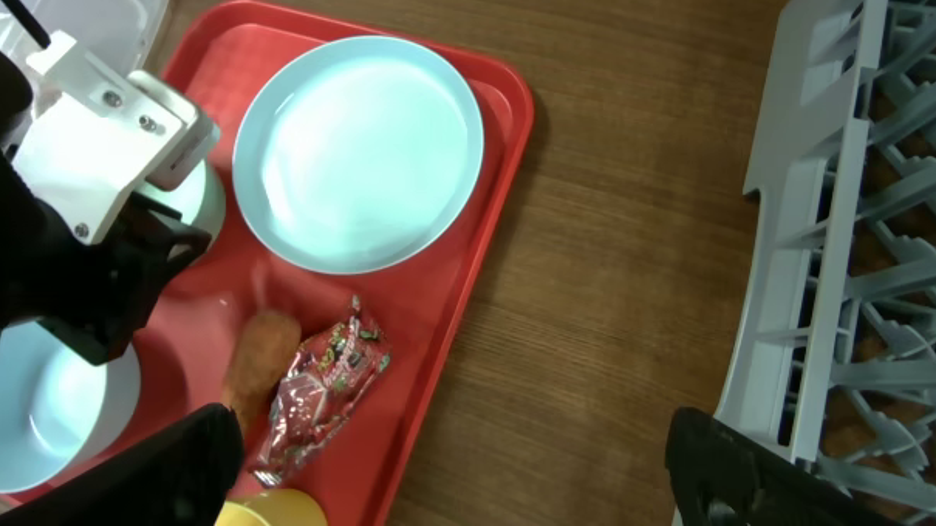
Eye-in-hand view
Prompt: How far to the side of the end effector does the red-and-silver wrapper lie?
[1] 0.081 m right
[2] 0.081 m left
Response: 2

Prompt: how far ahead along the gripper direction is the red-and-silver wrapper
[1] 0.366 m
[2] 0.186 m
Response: 2

